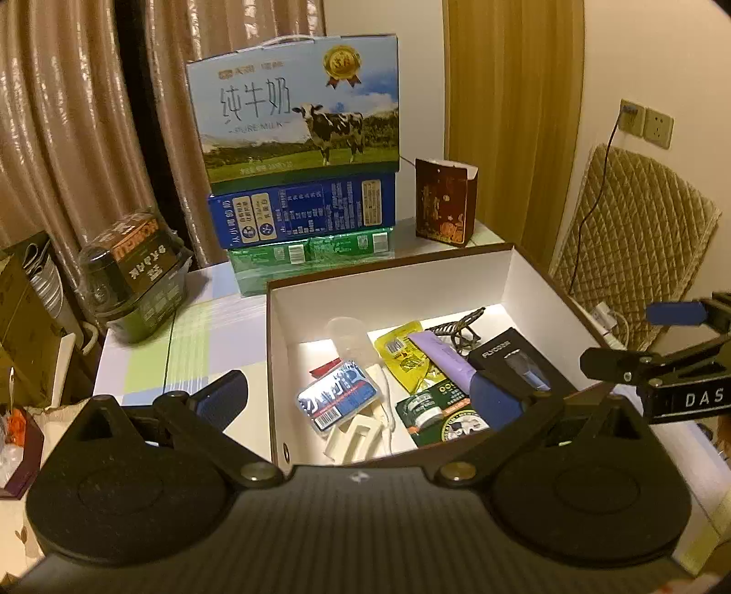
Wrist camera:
| the yellow sachet distance to camera | 424 mm |
| the quilted chair observed depth | 658 mm |
| the black shaver box depth from viewpoint | 369 mm |
| distance camera to the point at (528,398) | 89 mm |
